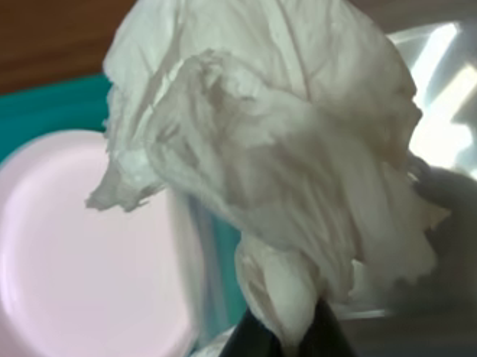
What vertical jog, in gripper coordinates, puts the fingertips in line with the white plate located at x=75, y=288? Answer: down 15.7cm
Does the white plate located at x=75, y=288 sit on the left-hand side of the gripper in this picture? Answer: yes
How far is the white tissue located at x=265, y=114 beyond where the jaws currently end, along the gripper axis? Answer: 3.0cm
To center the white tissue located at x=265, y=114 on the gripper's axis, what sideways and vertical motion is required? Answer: left 0.5cm, up 3.2cm
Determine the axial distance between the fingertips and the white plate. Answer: 18.2cm
